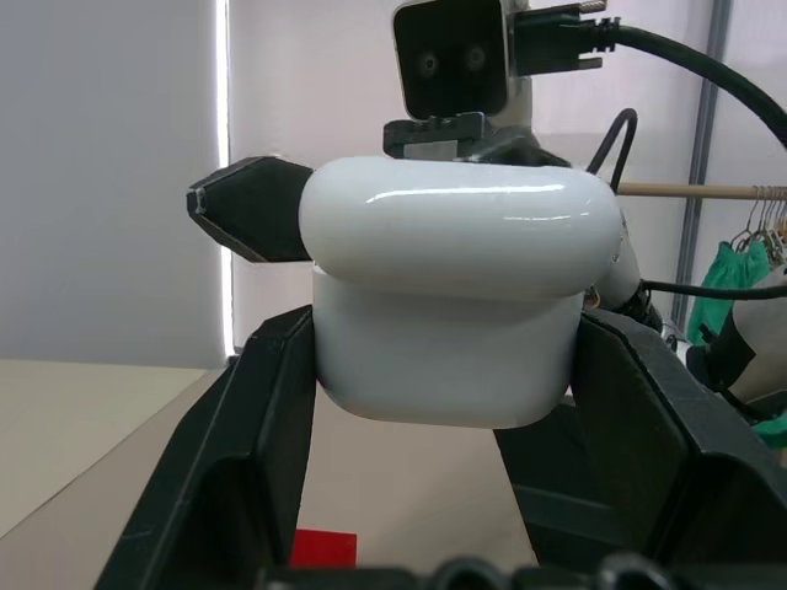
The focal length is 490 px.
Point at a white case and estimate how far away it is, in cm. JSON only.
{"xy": [455, 302], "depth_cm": 8.7}
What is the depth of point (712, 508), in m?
0.061
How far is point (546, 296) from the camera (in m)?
0.080
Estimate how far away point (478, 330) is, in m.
0.089
